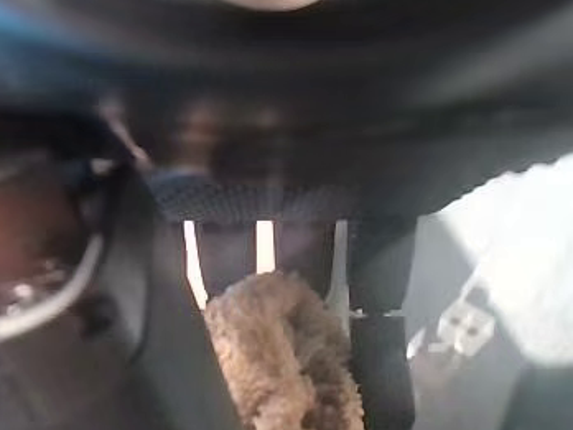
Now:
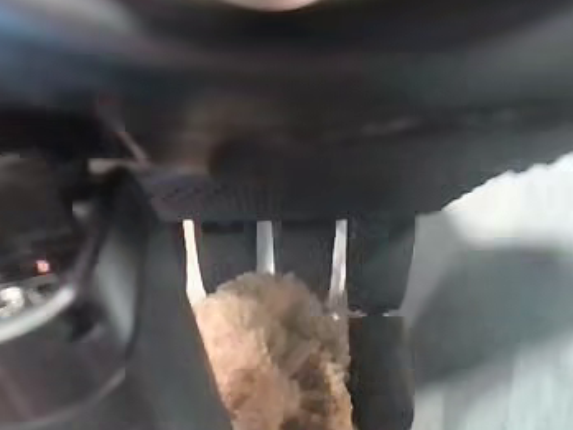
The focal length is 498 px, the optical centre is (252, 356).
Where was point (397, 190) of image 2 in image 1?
on the gripper
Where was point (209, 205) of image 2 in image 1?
on the gripper
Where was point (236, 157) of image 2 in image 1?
on the gripper
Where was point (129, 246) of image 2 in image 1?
on the gripper
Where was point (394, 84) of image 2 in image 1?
on the gripper
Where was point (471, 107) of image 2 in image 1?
on the gripper
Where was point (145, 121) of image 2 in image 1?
on the gripper
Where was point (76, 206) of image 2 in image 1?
on the gripper
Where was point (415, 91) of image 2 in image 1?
on the gripper
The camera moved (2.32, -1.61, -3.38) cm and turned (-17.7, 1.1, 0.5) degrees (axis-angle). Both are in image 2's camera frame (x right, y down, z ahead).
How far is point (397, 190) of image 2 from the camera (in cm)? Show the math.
Match in image 1: it moves with the camera, so can't triangulate
Depth ≈ 6.8 cm
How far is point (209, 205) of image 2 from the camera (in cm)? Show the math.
Match in image 1: it moves with the camera, so can't triangulate
Depth ≈ 8.4 cm
